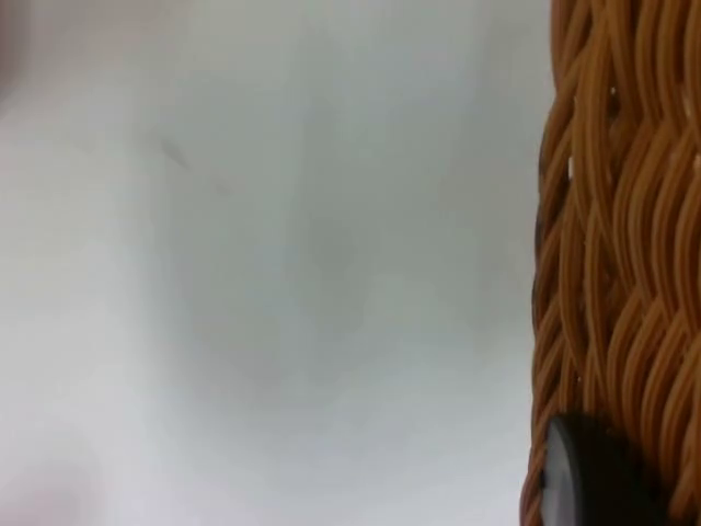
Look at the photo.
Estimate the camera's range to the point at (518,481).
Approximately 31.1 cm
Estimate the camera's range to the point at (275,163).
Approximately 23.3 cm
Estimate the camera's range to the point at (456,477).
Approximately 29.5 cm
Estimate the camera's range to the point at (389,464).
Approximately 27.8 cm
